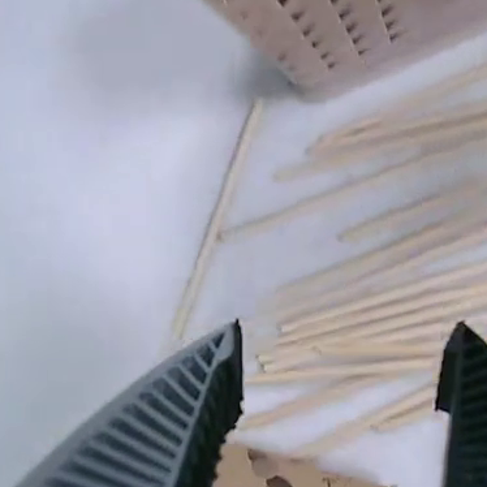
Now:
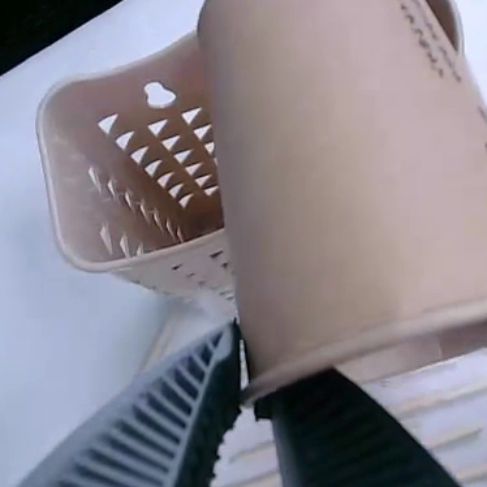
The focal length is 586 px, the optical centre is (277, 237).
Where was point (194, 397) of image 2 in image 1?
on the gripper
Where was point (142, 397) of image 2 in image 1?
on the gripper
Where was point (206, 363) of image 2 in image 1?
on the gripper
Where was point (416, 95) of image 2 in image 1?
out of view
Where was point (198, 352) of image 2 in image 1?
on the gripper
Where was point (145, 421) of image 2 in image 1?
on the gripper
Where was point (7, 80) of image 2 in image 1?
out of view
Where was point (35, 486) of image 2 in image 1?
on the gripper
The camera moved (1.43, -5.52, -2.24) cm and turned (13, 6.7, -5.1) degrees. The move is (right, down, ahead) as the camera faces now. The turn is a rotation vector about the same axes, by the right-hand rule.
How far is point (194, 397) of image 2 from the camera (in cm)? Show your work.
Same point in image 1: it moves with the camera, so can't triangulate
Depth by eye ≈ 10.4 cm
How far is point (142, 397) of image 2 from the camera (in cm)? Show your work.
Same point in image 1: it moves with the camera, so can't triangulate
Depth by eye ≈ 10.2 cm
